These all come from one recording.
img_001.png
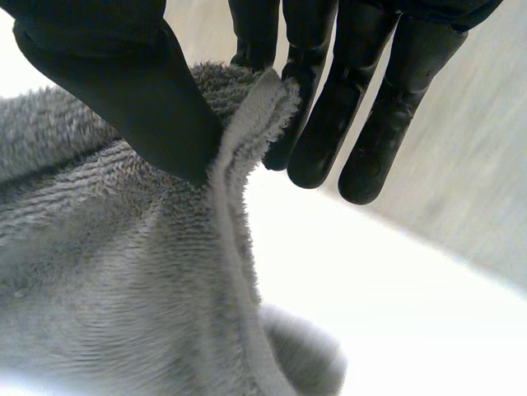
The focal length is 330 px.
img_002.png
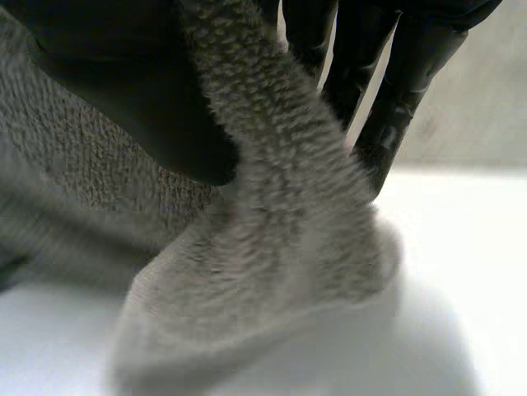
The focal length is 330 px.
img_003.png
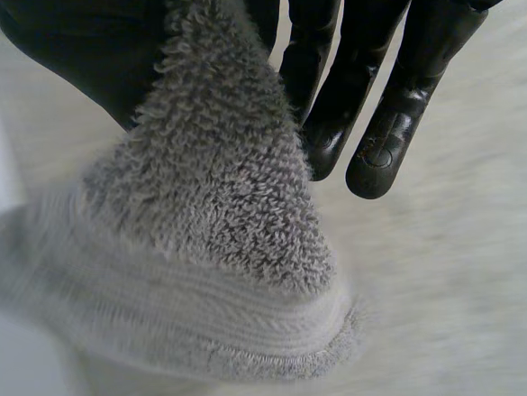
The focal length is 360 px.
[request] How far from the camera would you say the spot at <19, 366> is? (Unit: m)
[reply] 0.482
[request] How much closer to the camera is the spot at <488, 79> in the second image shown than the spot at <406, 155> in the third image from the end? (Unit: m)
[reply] 0.079
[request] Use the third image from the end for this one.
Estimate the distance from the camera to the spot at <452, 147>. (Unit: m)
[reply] 0.537
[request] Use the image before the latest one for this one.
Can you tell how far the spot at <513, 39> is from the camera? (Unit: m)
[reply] 0.472
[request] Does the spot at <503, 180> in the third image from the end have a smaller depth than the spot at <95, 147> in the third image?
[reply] yes
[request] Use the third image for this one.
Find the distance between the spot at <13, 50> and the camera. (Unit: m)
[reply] 0.609
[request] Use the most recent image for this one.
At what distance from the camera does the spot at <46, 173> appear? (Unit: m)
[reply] 0.582
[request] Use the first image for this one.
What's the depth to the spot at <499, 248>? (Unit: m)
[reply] 0.526
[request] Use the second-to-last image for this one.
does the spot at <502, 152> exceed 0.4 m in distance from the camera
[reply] yes
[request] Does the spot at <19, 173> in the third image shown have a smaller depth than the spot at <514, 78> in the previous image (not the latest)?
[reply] no
